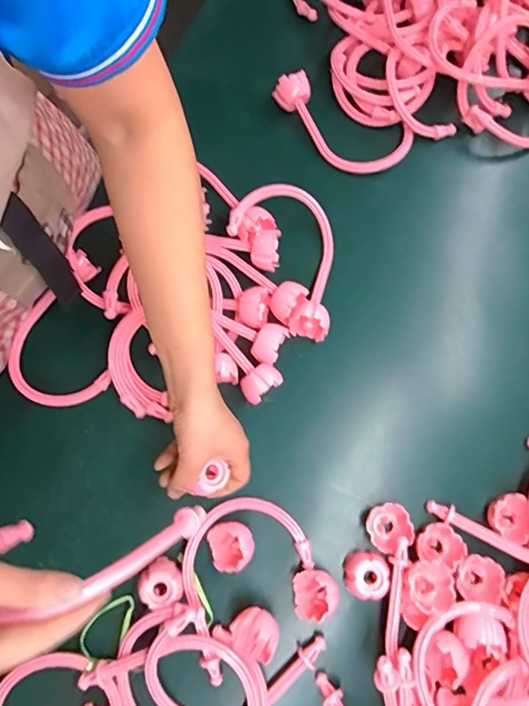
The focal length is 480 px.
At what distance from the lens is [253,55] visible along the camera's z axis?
765 mm

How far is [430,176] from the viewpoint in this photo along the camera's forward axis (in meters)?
0.657

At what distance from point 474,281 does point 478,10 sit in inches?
14.99

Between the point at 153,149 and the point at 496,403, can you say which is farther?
the point at 496,403

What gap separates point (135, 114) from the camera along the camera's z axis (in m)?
0.335

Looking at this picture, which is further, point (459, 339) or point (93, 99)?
point (459, 339)

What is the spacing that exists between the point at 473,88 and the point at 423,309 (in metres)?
0.298

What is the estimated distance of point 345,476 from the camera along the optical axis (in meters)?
0.561

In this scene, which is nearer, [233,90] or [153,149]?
[153,149]

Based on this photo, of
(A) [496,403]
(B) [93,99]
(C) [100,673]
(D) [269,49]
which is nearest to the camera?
(B) [93,99]

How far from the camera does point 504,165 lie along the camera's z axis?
0.660m

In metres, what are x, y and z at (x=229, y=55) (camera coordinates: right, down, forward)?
(-0.057, -0.490, 0.783)

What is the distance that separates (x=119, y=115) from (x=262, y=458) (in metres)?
0.382

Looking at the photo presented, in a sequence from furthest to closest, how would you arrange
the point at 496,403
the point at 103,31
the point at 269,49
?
the point at 269,49, the point at 496,403, the point at 103,31

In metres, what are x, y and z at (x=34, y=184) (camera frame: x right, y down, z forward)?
(-0.211, -0.155, 0.437)

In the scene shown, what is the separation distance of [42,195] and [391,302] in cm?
42.4

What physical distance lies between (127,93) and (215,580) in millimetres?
486

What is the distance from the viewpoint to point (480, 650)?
1.602ft

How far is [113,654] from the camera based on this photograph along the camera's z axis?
512 mm

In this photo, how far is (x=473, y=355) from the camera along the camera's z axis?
0.593 meters

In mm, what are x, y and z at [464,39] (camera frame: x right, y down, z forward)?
(266, -417, 633)

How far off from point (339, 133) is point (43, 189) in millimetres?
449

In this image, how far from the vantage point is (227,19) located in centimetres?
77.9
